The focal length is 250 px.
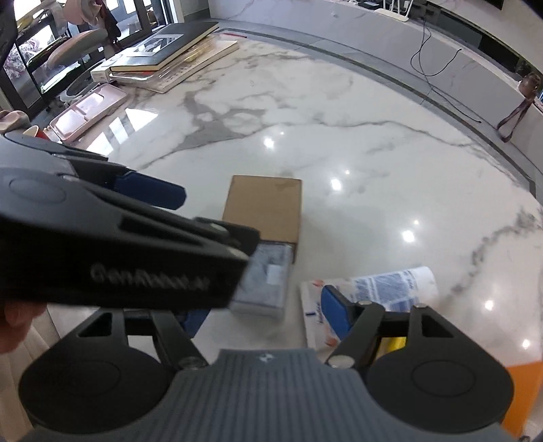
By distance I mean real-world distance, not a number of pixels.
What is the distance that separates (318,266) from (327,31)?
67.18 inches

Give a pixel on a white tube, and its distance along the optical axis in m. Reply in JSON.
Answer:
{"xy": [373, 292], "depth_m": 0.180}

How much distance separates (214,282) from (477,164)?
15.25 inches

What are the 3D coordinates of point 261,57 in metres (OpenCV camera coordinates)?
(-0.012, -0.320, 0.399)

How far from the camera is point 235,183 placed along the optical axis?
20.1 cm

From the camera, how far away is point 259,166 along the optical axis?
0.27 meters

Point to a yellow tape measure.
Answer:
[394, 343]

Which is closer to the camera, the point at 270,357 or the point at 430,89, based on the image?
the point at 270,357

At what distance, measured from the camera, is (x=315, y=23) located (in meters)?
1.25

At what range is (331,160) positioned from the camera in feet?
0.88

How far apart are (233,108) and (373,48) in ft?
4.61

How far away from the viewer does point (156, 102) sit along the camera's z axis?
34.7 cm

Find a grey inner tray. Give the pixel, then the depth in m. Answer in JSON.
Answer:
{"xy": [265, 282], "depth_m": 0.162}

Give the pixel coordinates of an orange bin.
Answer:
(523, 391)

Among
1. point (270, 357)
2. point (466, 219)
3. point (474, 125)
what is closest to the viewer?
point (270, 357)

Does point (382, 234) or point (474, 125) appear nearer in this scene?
point (382, 234)

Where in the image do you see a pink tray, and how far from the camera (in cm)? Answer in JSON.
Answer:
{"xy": [88, 112], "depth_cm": 33.4}

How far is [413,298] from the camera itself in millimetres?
167

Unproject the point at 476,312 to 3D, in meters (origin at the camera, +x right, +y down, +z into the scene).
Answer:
(0.208, 0.083, 0.178)

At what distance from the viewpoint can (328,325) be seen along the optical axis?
181mm

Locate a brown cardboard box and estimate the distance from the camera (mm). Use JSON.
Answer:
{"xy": [265, 211], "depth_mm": 188}

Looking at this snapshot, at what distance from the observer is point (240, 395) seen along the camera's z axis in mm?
40

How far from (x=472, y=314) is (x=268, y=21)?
6.862 feet
